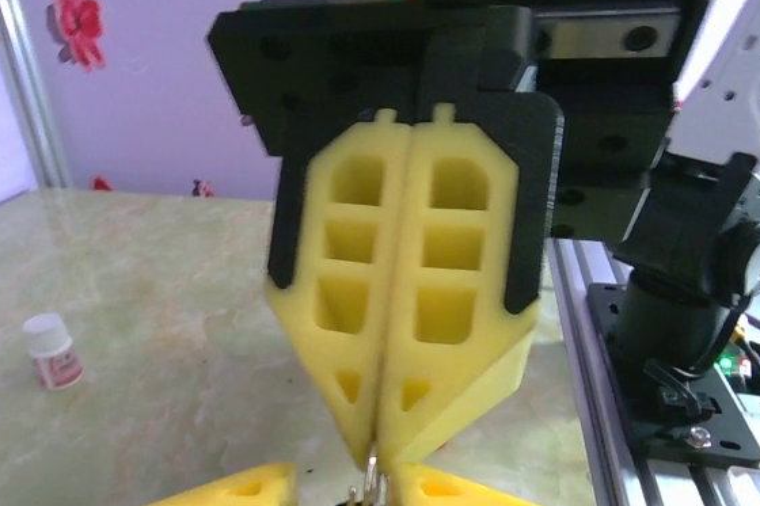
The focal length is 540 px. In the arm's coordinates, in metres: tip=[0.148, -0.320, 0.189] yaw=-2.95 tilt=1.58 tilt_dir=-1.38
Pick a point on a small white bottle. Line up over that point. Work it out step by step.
Small white bottle: at (53, 350)
Going straight down, the gripper lands at: (341, 455)
Gap right in the picture ≈ -0.209 m
Gap up in the picture ≈ 0.231 m
Picture right, in the arm's axes = (cos(yaw), sin(yaw)) = (cos(-2.95), sin(-2.95)) = (-0.982, -0.190)
Picture up, in the arm's axes = (-sin(yaw), cos(yaw)) = (0.190, -0.982)
Move = gap right · picture right + gap up · picture up = -0.209 · (-0.982, -0.190) + 0.231 · (0.190, -0.982) = (0.249, -0.187) m
Target = tip + move = (0.148, -0.320) + (0.249, -0.187) = (0.397, -0.507) m
Length of the move = √(0.249² + (-0.187)²) = 0.311 m
Lined up before moving (within 0.02 m)? 0.311 ≥ 0.02, so no
